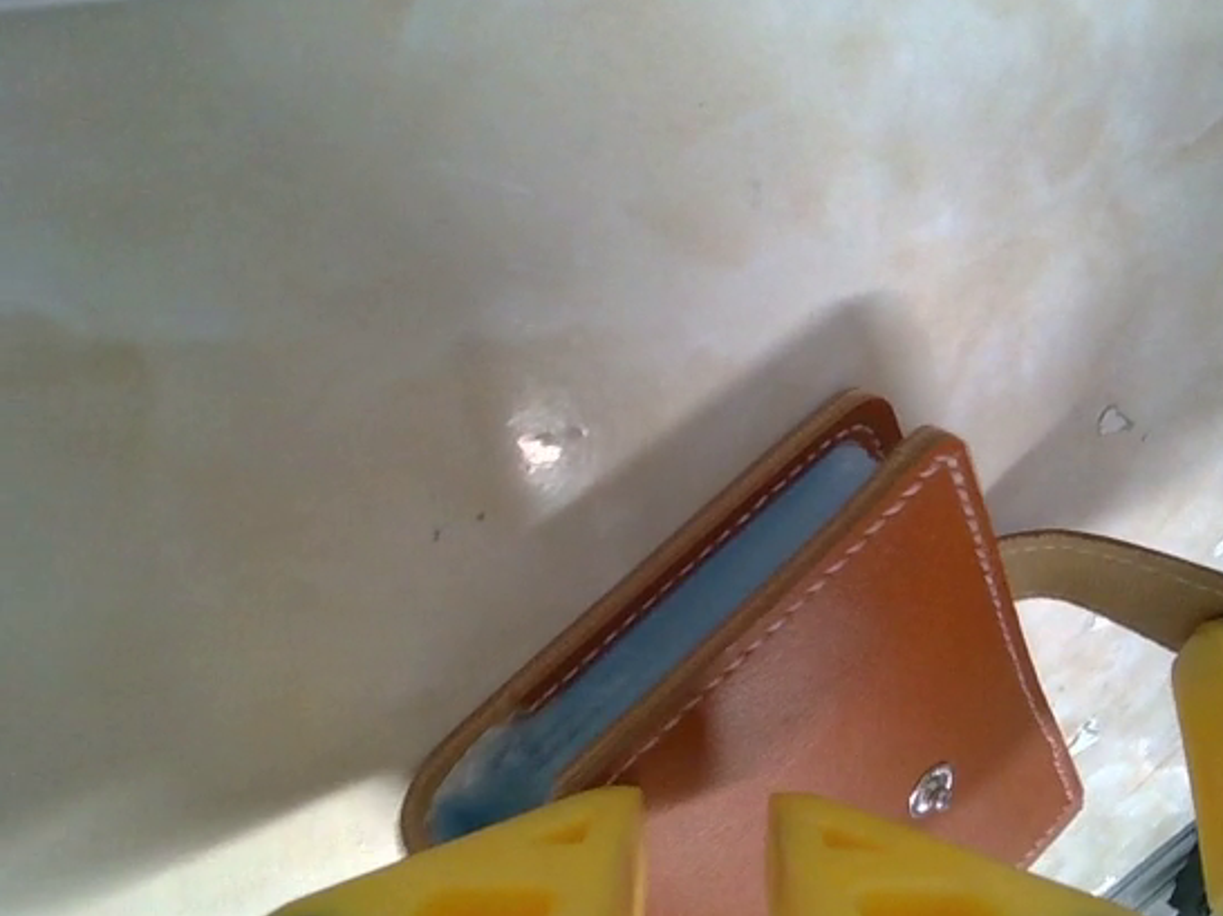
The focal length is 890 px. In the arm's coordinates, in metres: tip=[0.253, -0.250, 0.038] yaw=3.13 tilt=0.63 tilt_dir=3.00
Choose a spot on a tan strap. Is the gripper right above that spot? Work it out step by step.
Tan strap: pixel (1159, 594)
Where the gripper would land: (672, 793)
Offset right in the image ≈ 0.081 m
Offset up in the image ≈ -0.001 m
Image right, in the arm's axes = (cos(yaw), sin(yaw)) = (cos(3.13), sin(3.13)) = (-1.000, 0.012)
Image up, in the arm's axes = (-sin(yaw), cos(yaw)) = (-0.012, -1.000)
Move = offset right · image right + offset up · image up = 0.081 · (-1.000, 0.012) + (-0.001) · (-0.012, -1.000) = (-0.081, 0.002) m
New position = tip + move = (0.253, -0.250) + (-0.081, 0.002) = (0.172, -0.248) m
Distance to move = √((-0.081)² + 0.002²) = 0.081 m
Lined up (within 0.02 m)? 0.081 ≥ 0.02, so no
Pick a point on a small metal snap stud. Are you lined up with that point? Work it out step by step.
Small metal snap stud: pixel (930, 796)
Where the gripper would land: (672, 793)
Offset right in the image ≈ 0.044 m
Offset up in the image ≈ -0.026 m
Image right, in the arm's axes = (cos(yaw), sin(yaw)) = (cos(3.13), sin(3.13)) = (-1.000, 0.012)
Image up, in the arm's axes = (-sin(yaw), cos(yaw)) = (-0.012, -1.000)
Move = offset right · image right + offset up · image up = 0.044 · (-1.000, 0.012) + (-0.026) · (-0.012, -1.000) = (-0.044, 0.027) m
New position = tip + move = (0.253, -0.250) + (-0.044, 0.027) = (0.209, -0.223) m
Distance to move = √((-0.044)² + 0.027²) = 0.052 m
Lined up (within 0.02 m)? 0.052 ≥ 0.02, so no
